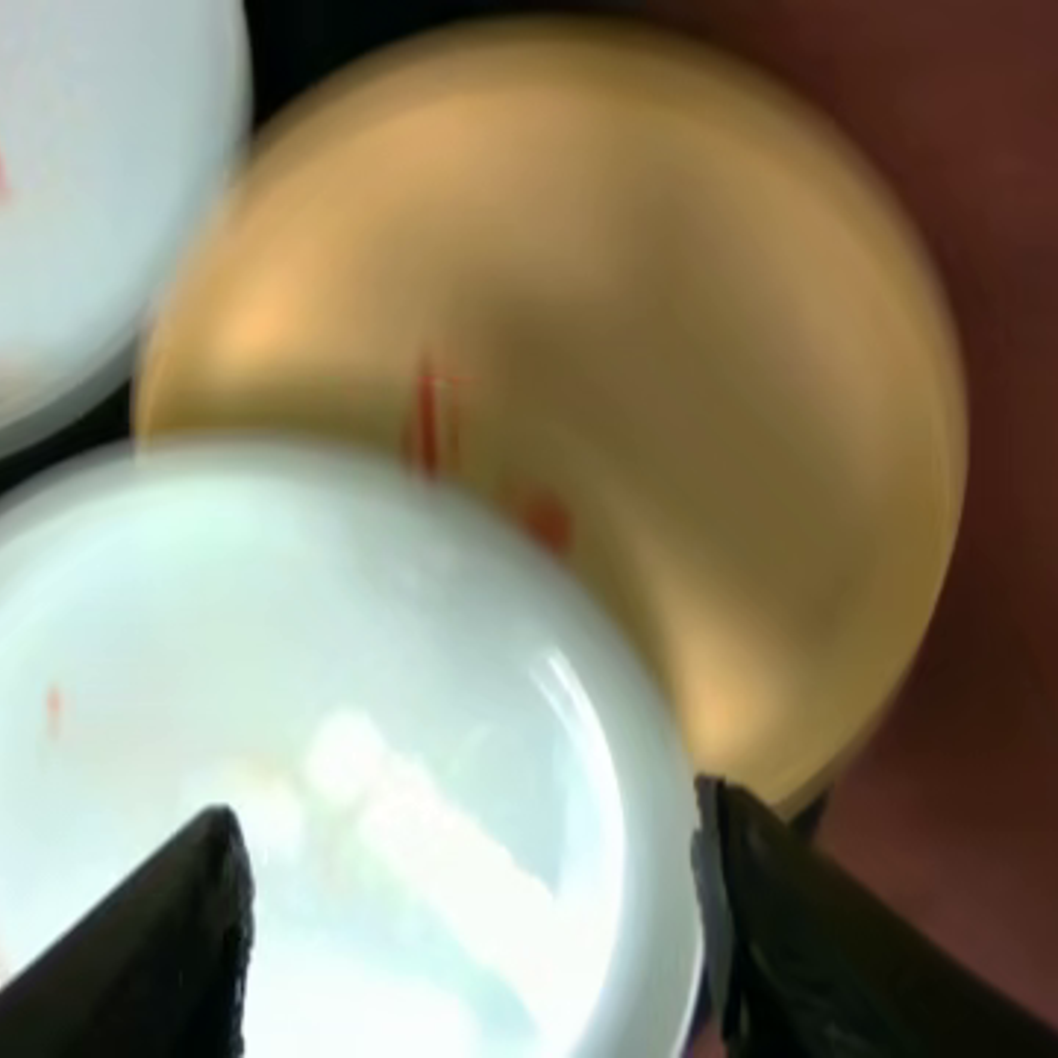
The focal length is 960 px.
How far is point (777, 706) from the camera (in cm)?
22.6
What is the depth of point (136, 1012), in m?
0.064
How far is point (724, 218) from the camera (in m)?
0.229
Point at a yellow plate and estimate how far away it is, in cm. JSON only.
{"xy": [559, 280], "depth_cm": 23.6}
